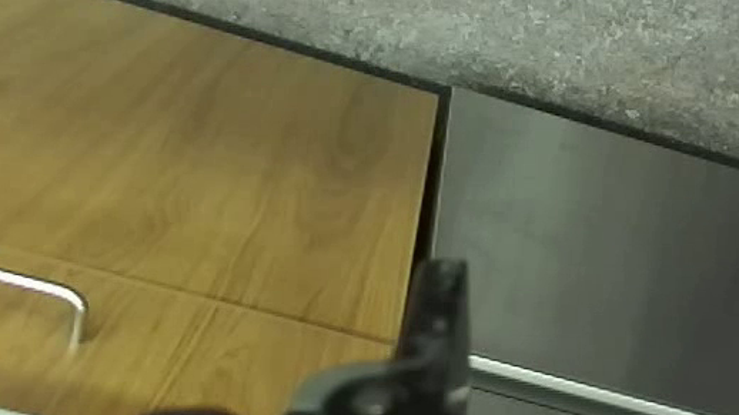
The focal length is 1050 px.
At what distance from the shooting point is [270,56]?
1177mm

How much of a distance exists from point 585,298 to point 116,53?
1.713 ft

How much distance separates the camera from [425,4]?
1.300 meters

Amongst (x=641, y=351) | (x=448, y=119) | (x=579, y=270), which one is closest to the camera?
(x=641, y=351)

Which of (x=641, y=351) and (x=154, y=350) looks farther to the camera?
(x=641, y=351)

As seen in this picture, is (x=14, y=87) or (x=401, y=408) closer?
(x=401, y=408)

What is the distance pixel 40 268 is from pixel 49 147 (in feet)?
0.597

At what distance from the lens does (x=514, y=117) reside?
3.983 ft

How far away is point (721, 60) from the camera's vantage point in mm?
1289

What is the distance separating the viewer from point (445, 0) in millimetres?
1296

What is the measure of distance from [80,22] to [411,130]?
1.151 feet

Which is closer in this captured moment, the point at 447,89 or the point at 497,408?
the point at 497,408

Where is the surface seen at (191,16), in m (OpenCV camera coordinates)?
(-0.211, -0.234, 1.318)

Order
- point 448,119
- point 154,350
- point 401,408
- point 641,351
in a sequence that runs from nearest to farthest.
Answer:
point 401,408 → point 154,350 → point 641,351 → point 448,119

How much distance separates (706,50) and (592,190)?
0.354m

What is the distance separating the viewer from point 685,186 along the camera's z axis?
1.146 metres

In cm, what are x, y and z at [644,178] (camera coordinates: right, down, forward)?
(30.4, -3.1, 113.1)

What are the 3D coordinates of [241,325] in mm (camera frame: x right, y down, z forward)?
(-75, 72, 663)

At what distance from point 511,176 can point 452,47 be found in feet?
1.105

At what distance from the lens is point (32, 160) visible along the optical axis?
80.3 cm

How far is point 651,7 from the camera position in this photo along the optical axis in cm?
127.3

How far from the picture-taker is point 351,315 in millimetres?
705

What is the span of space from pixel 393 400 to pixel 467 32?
4.014ft
